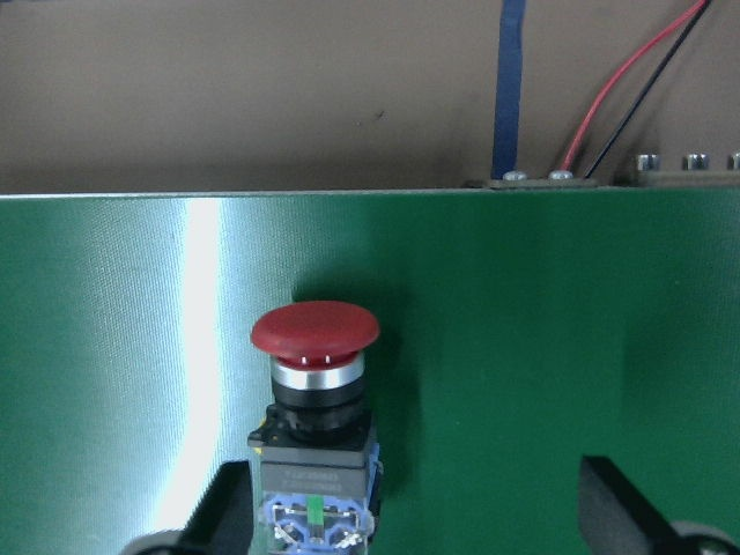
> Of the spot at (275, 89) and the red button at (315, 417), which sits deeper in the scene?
The spot at (275, 89)
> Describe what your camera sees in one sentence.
A push-button switch with a red mushroom-shaped top lies on a shiny green surface, with the gripper's dark fingers at the bottom edge and a brown area with wires and a blue strip beyond.
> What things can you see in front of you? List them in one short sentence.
I can see a red push-button switch, a green surface, a blue strip, a red wire, a black wire, some metal bolts or screws and my gripper's fingers.
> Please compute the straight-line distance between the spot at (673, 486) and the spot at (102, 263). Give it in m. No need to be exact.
0.21 m
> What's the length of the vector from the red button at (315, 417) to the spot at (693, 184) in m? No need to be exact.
0.13 m
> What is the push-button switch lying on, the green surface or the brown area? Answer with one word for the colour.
Green
